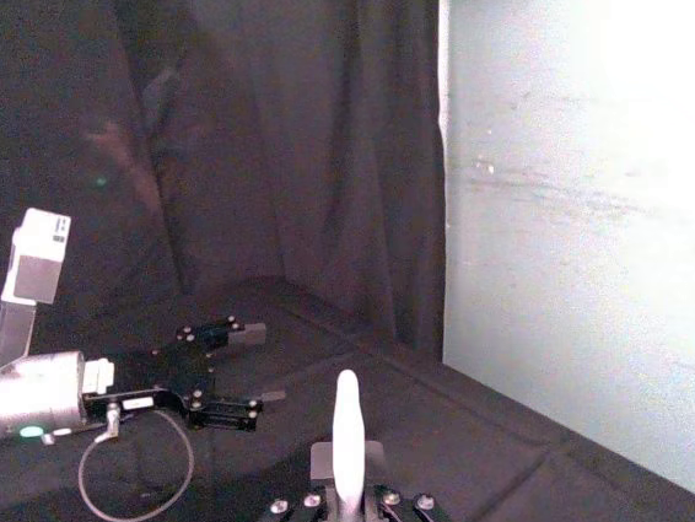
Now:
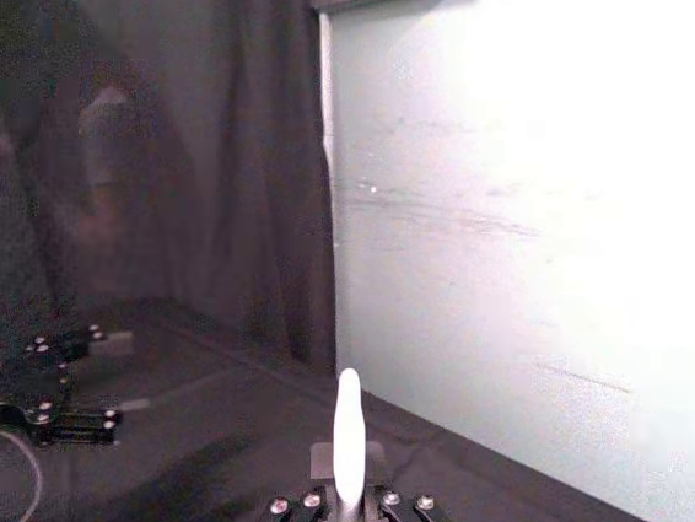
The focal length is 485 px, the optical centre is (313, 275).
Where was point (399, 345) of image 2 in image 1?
[513, 331]
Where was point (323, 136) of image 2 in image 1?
[438, 114]
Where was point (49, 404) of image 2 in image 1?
[201, 392]
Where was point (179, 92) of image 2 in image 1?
[294, 78]
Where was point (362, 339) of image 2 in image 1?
[473, 323]
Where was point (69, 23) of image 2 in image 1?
[194, 20]
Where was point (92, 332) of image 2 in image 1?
[231, 322]
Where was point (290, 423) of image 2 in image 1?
[409, 413]
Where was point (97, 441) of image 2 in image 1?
[242, 428]
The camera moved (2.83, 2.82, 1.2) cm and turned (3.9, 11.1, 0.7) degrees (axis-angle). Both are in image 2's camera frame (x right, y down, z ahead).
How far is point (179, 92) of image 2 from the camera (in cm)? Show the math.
In image 1: (294, 78)
Lens distortion: small
With the camera's turn undone = (294, 78) rotated by (-3.9, -11.1, -0.7) degrees = (197, 112)
Shift in y = 112 − 92 = 20 px
Pixels from centre = 112 − 275 = -163 px
Depth = (focal length × move down − pixels from centre × move ahead) / shift = (485 × 2.82 − (-163) × 1.2) / 20 = (1367.7 − (-195.6)) / 20 = 1563.3 / 20 = 78.2 cm
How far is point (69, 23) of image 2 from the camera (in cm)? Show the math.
In image 1: (194, 20)
Lens distortion: small
With the camera's turn undone = (194, 20) rotated by (-3.9, -11.1, -0.7) degrees = (91, 47)
Shift in y = 47 − 23 = 24 px
Pixels from centre = 47 − 275 = -228 px
Depth = (focal length × move down − pixels from centre × move ahead) / shift = (485 × 2.82 − (-228) × 1.2) / 24 = (1367.7 − (-273.6)) / 24 = 1641.3 / 24 = 68.4 cm
